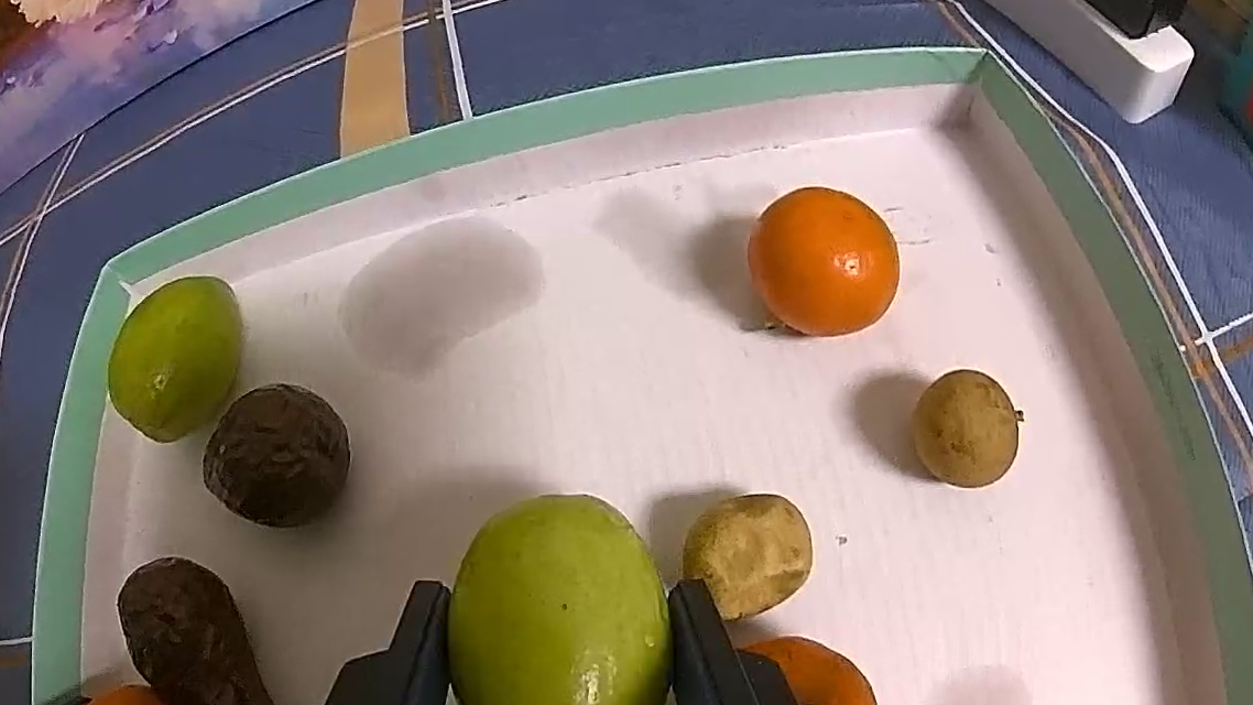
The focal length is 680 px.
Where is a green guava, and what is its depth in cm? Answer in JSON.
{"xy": [562, 650], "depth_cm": 9.6}
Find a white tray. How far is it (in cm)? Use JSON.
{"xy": [1107, 375], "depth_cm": 12.9}
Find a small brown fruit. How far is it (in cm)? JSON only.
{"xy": [749, 556], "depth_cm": 11.9}
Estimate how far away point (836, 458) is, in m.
0.142
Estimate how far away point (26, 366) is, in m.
0.225
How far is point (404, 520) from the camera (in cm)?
15.9
